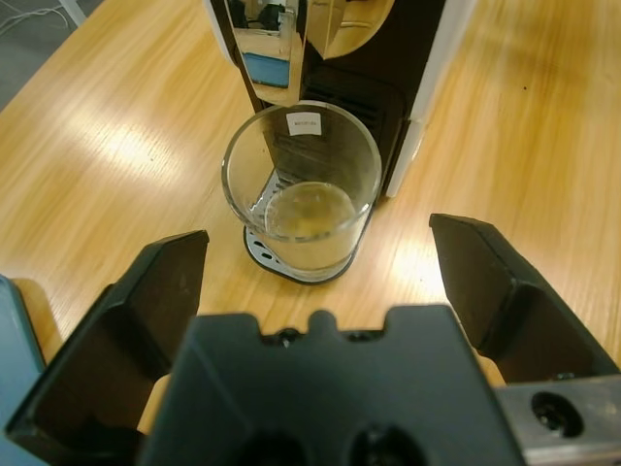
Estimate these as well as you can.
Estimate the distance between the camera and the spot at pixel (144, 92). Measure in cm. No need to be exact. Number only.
29
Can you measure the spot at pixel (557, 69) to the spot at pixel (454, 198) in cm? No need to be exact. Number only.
19
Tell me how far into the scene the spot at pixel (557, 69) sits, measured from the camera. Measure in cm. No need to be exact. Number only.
28
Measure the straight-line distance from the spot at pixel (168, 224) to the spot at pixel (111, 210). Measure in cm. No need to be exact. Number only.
6
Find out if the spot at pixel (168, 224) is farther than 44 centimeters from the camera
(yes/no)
no
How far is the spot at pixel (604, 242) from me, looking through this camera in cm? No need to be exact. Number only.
22
